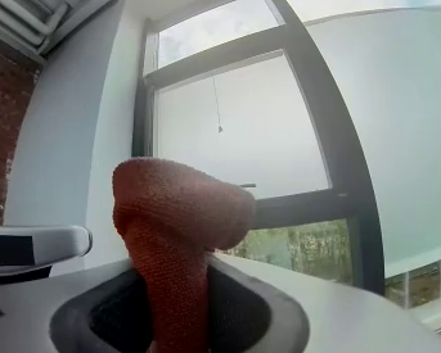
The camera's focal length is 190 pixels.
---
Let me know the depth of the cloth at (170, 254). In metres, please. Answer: Approximately 0.078 m.
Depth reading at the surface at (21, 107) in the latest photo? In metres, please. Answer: Approximately 1.087 m.
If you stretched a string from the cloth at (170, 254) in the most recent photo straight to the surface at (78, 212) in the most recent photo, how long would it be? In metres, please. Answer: Approximately 0.788 m.
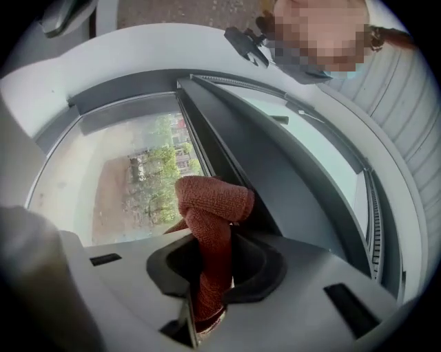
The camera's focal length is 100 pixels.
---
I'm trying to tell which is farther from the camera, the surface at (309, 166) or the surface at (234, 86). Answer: The surface at (234, 86).
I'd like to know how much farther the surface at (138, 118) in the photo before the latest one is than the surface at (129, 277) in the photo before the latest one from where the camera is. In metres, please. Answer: Approximately 0.930 m.
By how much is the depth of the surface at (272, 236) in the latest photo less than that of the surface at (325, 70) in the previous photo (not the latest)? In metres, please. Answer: 0.694 m.
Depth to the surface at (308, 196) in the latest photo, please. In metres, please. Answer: Approximately 0.090 m.
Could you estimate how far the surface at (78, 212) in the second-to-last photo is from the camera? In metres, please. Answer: Approximately 0.644 m.
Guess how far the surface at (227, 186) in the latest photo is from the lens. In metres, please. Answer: Approximately 0.087 m.
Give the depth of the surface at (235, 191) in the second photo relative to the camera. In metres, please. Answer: Approximately 0.084 m.
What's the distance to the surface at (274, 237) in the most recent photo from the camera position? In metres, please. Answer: Approximately 0.067 m.
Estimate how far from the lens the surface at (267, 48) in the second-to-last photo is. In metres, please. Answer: Approximately 0.915 m.
